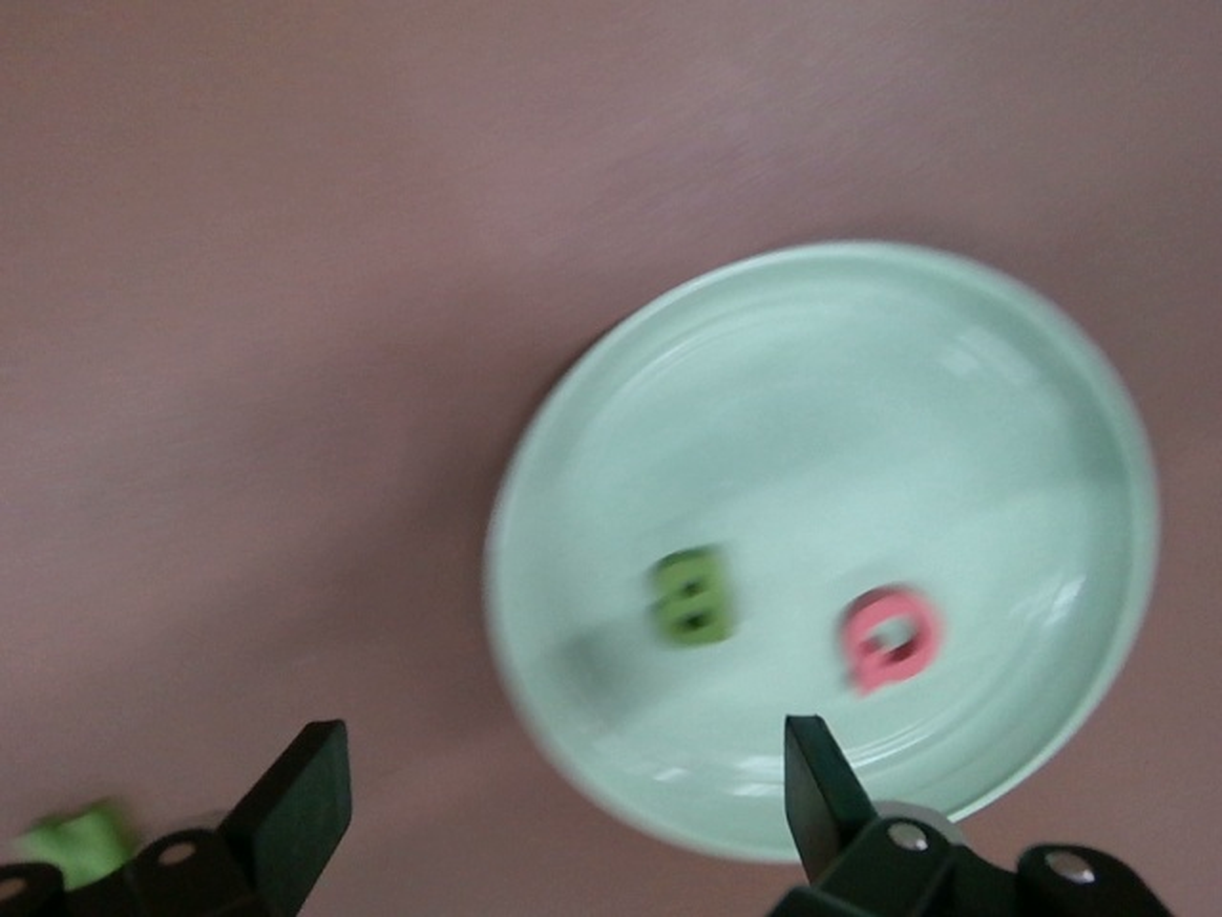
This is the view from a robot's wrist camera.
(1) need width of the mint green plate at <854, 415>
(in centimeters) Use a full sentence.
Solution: The real width of the mint green plate at <854, 415> is roughly 19.9 centimeters.
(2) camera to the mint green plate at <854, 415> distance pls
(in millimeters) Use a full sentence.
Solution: From the lens, the mint green plate at <854, 415> is about 232 millimeters away.
